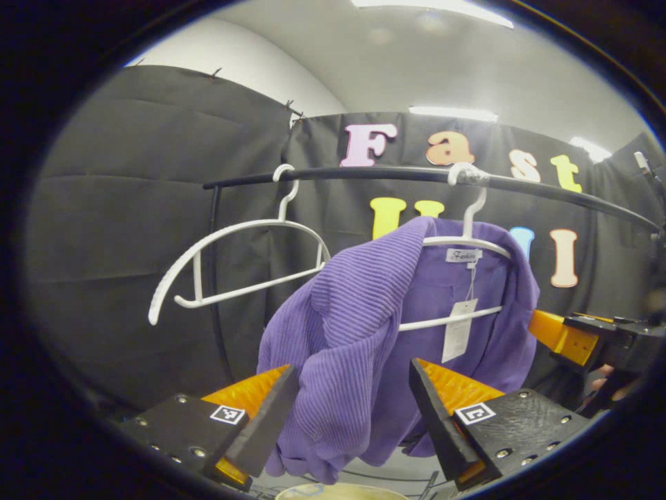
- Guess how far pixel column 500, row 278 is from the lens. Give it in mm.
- 220 mm.
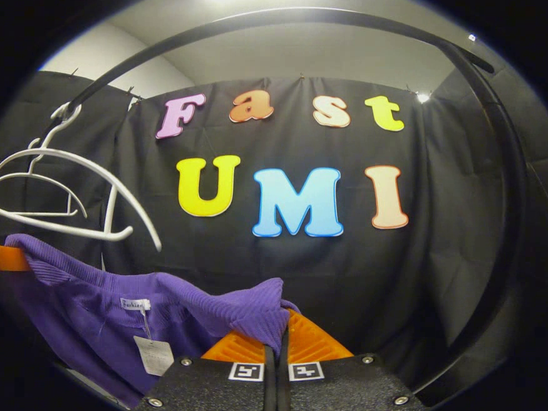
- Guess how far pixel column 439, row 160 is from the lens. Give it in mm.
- 666 mm.
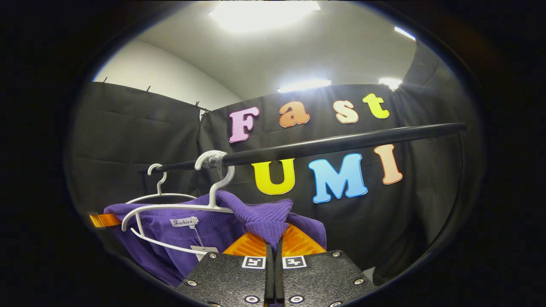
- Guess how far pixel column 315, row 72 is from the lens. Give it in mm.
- 2280 mm.
